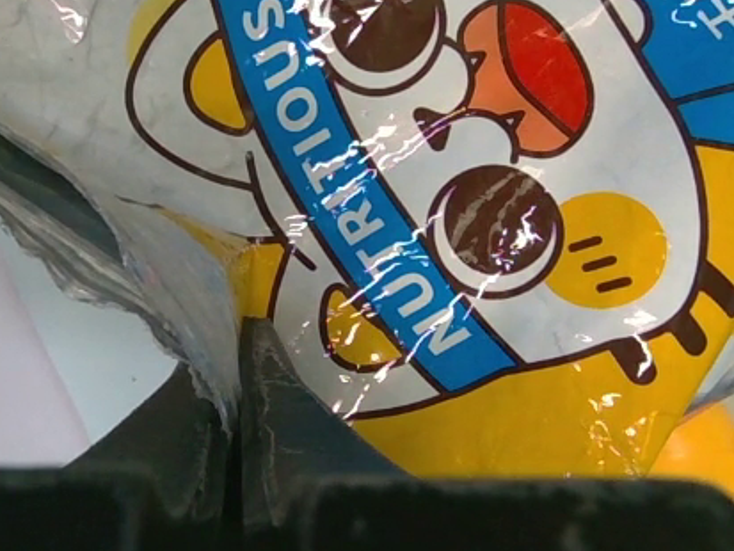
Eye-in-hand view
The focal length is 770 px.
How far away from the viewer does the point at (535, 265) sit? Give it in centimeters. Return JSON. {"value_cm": 16.0}
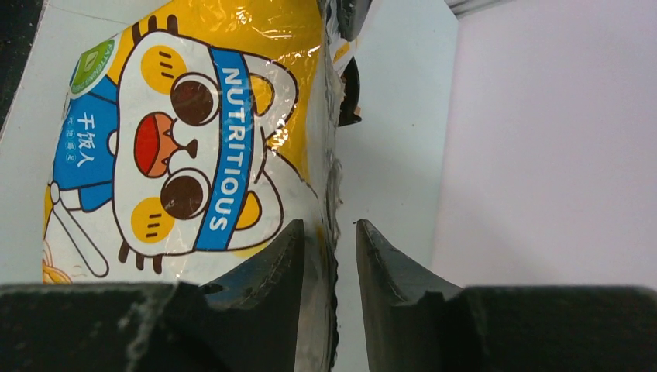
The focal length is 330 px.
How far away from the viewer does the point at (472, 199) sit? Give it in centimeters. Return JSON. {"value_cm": 70.7}
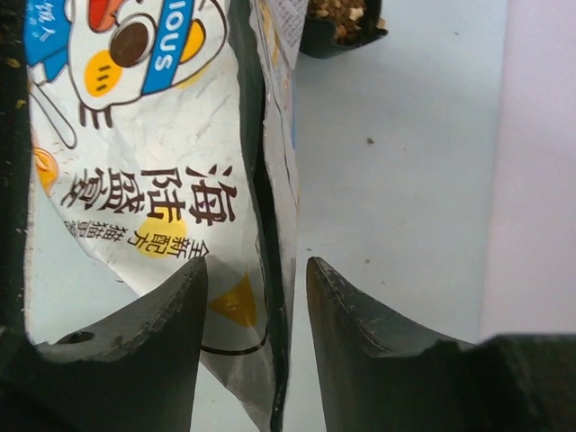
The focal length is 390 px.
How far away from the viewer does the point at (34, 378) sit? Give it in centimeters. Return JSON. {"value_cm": 3.7}
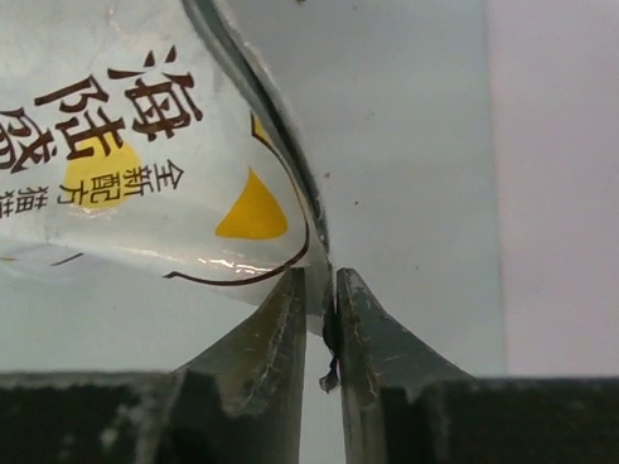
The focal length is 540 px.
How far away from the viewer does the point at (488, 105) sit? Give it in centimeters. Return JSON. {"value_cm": 69.3}
